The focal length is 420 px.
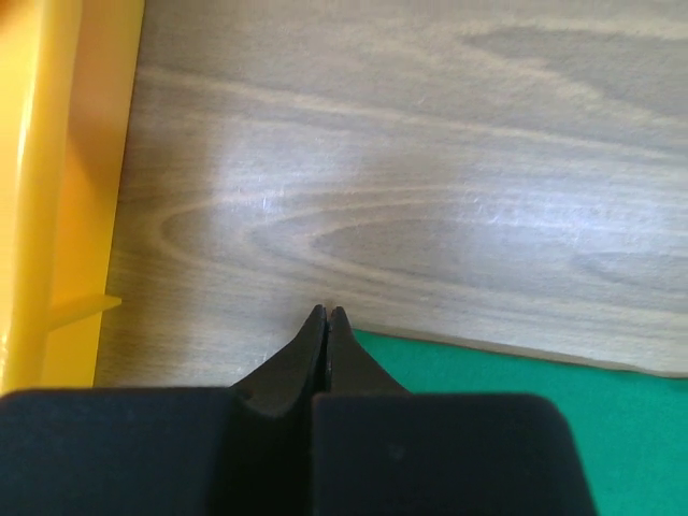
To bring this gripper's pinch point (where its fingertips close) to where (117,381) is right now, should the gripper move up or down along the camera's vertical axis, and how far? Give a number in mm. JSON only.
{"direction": "down", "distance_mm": 28}

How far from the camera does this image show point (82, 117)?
11.9 cm

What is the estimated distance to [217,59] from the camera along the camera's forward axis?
148mm

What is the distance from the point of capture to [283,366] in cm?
9.1

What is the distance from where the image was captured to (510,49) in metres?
0.14

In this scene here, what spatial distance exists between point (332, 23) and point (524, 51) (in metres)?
0.07

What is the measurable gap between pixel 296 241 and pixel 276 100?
0.05 m

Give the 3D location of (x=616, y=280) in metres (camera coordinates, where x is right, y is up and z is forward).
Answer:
(0.099, -0.006, 0.154)

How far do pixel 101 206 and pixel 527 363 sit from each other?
16.2 cm

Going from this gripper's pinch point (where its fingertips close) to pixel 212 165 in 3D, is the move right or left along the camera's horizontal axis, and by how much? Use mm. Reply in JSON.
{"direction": "left", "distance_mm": 43}

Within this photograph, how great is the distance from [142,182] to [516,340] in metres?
0.15

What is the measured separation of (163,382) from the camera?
0.536 ft

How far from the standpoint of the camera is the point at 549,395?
157 mm

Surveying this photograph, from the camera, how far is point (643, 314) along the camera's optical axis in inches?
6.10

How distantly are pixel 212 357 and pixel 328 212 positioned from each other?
71 millimetres

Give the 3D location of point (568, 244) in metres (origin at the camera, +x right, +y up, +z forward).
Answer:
(0.081, 0.007, 0.153)

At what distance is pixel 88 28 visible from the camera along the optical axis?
4.51 inches

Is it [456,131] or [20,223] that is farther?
[456,131]

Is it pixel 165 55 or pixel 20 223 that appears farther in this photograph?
pixel 165 55

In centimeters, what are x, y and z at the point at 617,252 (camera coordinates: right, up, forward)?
(9.9, 0.4, 15.3)

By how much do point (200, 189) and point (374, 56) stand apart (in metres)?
0.08

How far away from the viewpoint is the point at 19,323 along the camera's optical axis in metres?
0.10

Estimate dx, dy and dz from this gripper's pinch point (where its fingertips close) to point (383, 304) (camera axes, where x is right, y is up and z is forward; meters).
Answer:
(0.020, 0.003, 0.008)

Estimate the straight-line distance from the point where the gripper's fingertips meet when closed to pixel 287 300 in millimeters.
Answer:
19
